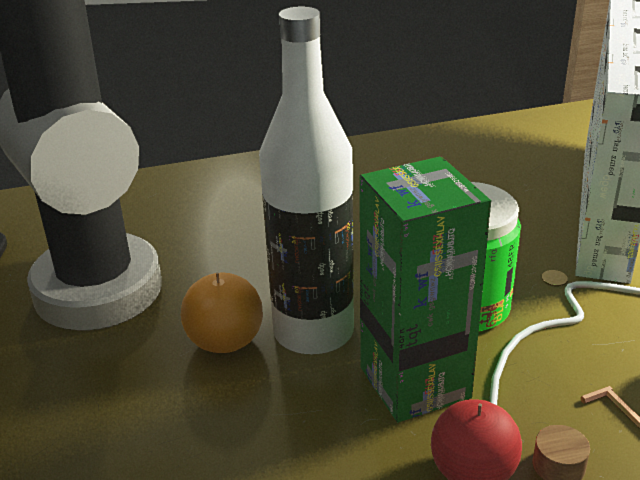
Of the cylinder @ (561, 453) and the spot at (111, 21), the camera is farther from the spot at (111, 21).
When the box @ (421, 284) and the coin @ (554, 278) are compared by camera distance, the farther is the coin.
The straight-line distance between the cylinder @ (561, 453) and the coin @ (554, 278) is 9.9 inches.
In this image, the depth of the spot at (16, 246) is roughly 36.0 inches.
